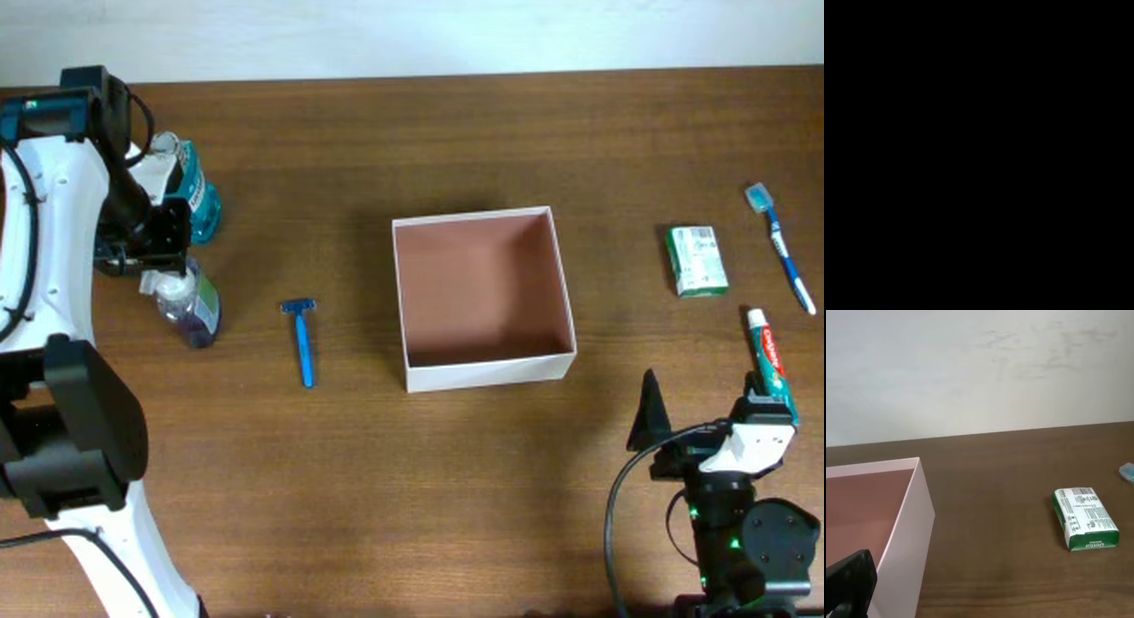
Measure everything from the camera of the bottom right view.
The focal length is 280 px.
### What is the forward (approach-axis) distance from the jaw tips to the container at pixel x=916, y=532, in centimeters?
16.3 centimeters.

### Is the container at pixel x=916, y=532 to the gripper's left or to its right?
Left.

